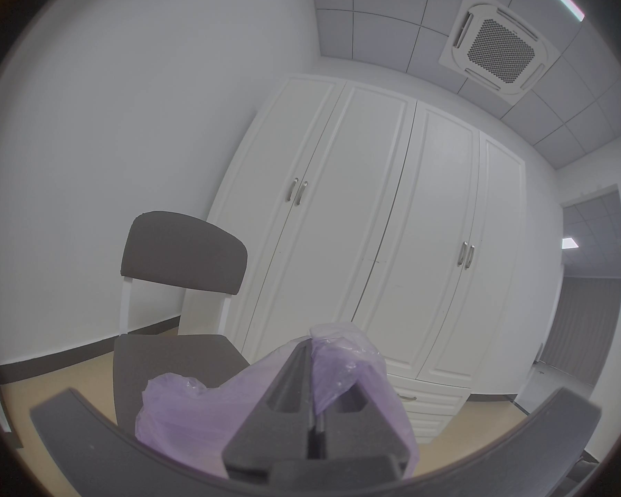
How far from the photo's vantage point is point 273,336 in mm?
722

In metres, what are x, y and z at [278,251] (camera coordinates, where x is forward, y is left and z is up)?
(0.742, 0.134, -0.013)

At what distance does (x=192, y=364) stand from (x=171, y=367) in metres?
0.059

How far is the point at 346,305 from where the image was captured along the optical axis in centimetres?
69.1

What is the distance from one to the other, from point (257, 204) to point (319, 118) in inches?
20.53

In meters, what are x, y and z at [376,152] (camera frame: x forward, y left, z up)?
(0.712, -0.293, 0.428)

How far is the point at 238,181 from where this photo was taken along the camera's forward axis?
2.596 ft

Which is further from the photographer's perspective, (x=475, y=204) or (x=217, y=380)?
(x=475, y=204)

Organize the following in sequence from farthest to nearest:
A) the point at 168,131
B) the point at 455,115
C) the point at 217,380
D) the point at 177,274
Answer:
the point at 455,115 → the point at 168,131 → the point at 177,274 → the point at 217,380

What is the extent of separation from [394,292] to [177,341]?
78.8cm

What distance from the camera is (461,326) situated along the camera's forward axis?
24.07 inches

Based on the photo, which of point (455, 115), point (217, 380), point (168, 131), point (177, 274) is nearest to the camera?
point (217, 380)

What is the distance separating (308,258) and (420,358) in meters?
0.669

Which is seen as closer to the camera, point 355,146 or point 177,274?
point 177,274

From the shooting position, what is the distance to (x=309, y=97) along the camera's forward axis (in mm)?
777

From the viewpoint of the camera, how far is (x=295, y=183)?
2.453ft

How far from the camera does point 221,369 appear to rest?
40.2 cm

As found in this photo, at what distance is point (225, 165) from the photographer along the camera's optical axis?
1037 mm

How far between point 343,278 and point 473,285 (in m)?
0.612

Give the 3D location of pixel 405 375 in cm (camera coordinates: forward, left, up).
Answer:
(63.0, -42.1, -56.5)

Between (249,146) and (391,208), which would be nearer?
(391,208)

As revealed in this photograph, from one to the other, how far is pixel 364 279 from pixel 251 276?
47.3 cm

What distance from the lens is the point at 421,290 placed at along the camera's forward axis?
2.141 feet
